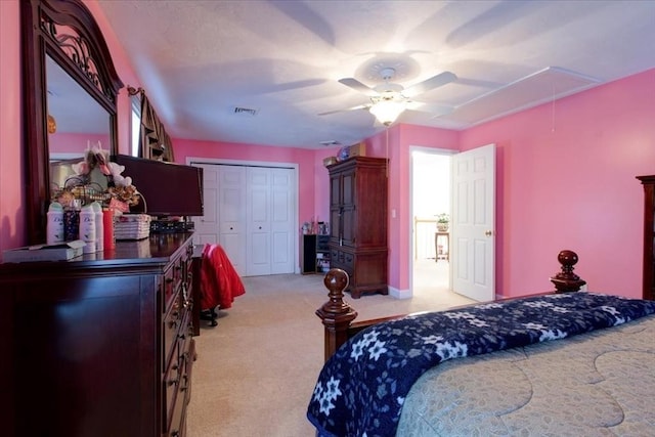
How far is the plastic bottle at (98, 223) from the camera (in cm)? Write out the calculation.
Endpoints: (96, 201), (101, 251)
Physical span ~ 18.0 cm
Span in pixels = sqrt((101 - 96)**2 + (251 - 201)**2) = 50 px
Focal length ~ 310 px
Depth = focal length * physical span / span in pixels = 310 * 18.0 / 50 = 111.6 cm
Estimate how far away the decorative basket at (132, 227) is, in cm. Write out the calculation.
Endpoints: (114, 227), (150, 227)
Physical span ~ 17.5 cm
Span in pixels = 150 - 114 = 36 px
Depth = focal length * physical span / span in pixels = 310 * 17.5 / 36 = 150.7 cm
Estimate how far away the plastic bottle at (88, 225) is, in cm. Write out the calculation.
Endpoints: (87, 204), (87, 253)
Physical span ~ 17.0 cm
Span in pixels = 253 - 204 = 49 px
Depth = focal length * physical span / span in pixels = 310 * 17.0 / 49 = 107.6 cm
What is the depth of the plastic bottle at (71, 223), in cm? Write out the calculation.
Endpoints: (72, 200), (71, 241)
Physical span ~ 14.3 cm
Span in pixels = sqrt((72 - 71)**2 + (241 - 200)**2) = 41 px
Depth = focal length * physical span / span in pixels = 310 * 14.3 / 41 = 108.1 cm
